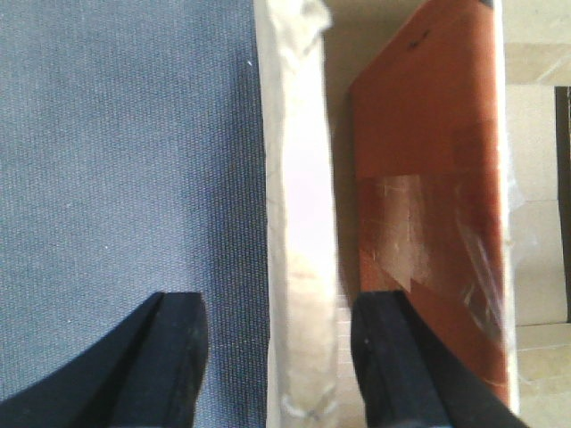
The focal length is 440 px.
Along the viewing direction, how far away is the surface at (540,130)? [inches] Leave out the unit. 10.5
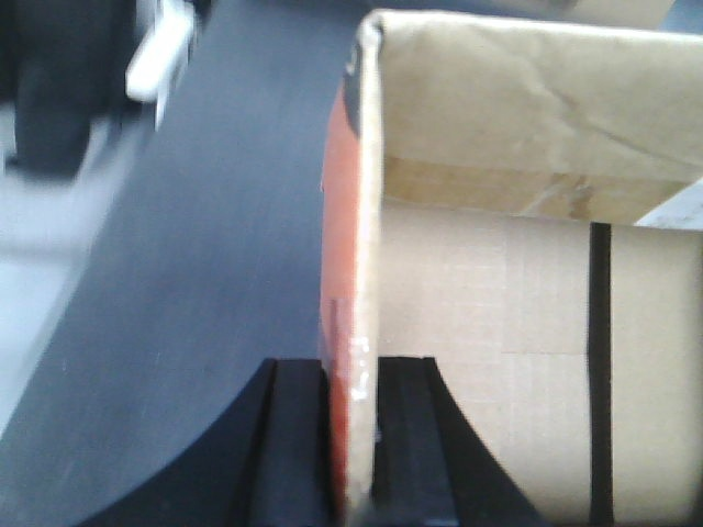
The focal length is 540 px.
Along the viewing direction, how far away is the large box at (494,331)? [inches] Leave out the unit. 9.5
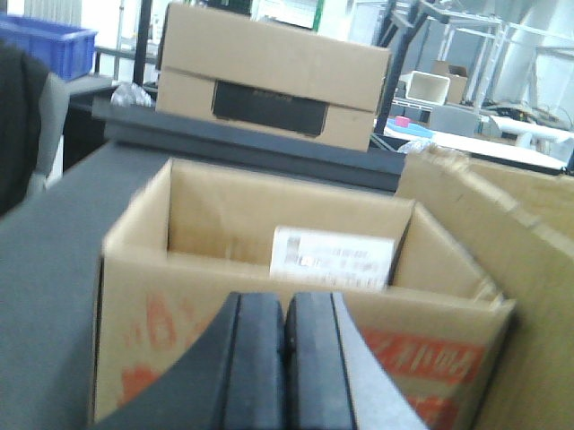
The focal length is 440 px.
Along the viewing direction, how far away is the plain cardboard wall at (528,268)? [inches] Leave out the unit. 9.3
